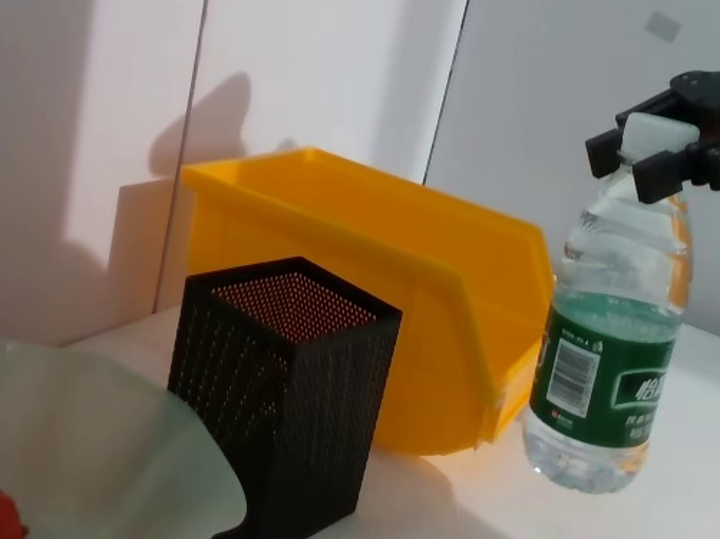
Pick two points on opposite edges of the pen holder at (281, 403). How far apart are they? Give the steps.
Real span ≈ 9.6 cm
Edge pixels: (168, 381), (376, 419)
Span in the image = √((376 - 168)² + (419 - 381)²) = 211 px
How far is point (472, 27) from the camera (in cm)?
92.3
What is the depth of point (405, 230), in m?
0.593
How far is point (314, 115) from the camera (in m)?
0.705
